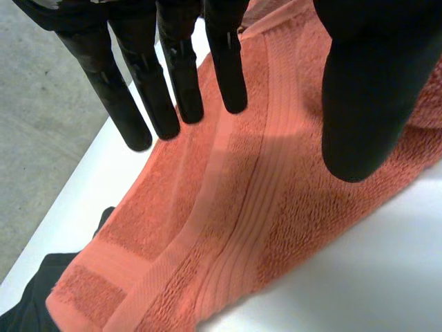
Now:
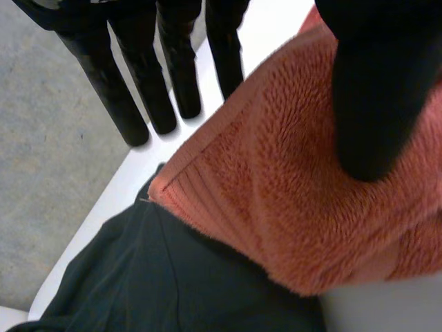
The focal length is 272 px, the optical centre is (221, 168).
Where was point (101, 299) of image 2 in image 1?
out of view
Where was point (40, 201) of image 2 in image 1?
out of view
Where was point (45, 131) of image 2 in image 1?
out of view
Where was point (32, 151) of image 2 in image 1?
out of view
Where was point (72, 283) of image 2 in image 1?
out of view
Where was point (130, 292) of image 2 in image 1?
out of view
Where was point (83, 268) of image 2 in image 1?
out of view
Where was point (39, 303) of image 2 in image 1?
out of view
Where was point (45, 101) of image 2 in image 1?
out of view
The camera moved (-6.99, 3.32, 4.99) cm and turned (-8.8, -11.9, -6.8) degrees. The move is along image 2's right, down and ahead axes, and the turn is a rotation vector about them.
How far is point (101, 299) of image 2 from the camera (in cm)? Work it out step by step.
Same point in image 1: out of view, so can't triangulate
Depth by eye ~ 25.6 cm
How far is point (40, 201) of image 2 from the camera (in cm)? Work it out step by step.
Same point in image 1: out of view, so can't triangulate
Depth by eye ~ 54.5 cm
